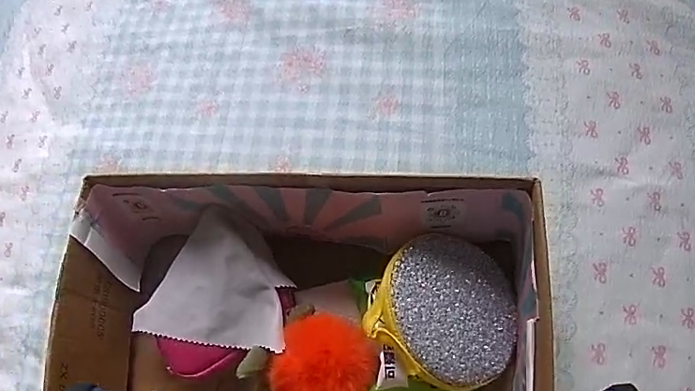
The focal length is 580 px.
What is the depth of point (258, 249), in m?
0.411
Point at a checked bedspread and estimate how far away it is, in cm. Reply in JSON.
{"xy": [300, 38], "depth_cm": 52.4}
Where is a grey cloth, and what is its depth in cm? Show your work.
Location: (220, 292)
Opposite edges: (206, 344), (225, 215)
Span in pixels = √((225 − 206)² + (344 − 215)²) = 130 px
True span ≈ 9.3 cm
Depth = focal length × true span ÷ span in pixels = 580 × 9.3 ÷ 130 = 41.5 cm
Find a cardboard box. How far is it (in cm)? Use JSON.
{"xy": [84, 329], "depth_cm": 38.2}
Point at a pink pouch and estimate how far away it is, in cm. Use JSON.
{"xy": [197, 359], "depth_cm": 39.1}
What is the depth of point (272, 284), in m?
0.400
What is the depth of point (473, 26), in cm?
49.6
